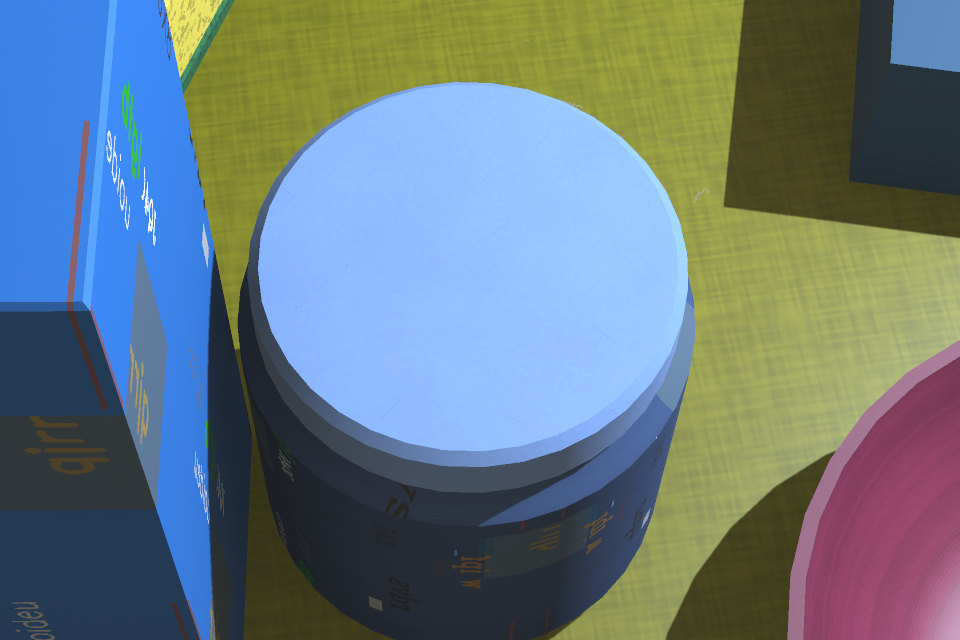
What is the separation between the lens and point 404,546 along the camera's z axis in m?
0.35

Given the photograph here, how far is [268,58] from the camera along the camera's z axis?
0.47 metres

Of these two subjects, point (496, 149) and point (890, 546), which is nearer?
point (496, 149)

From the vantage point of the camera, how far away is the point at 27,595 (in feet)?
1.01

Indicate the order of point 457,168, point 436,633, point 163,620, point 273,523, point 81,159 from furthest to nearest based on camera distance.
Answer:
point 273,523, point 436,633, point 457,168, point 163,620, point 81,159

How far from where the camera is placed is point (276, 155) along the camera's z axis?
461 mm

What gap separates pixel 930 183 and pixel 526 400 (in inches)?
6.59

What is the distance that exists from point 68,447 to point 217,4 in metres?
0.23

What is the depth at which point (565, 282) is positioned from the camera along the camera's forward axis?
0.34 m

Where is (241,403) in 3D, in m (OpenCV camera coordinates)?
(-0.049, 0.017, 0.403)

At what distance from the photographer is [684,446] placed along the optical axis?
1.404ft

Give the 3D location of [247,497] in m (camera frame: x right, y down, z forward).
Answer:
(-0.049, 0.038, 0.415)

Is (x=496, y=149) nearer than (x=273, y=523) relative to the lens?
Yes

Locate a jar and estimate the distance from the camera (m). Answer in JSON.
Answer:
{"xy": [465, 359], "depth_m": 0.331}

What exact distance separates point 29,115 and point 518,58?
250mm

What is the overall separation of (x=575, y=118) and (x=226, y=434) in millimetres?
90

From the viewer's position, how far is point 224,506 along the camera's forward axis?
36.9cm

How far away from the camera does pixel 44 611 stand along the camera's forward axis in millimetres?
315
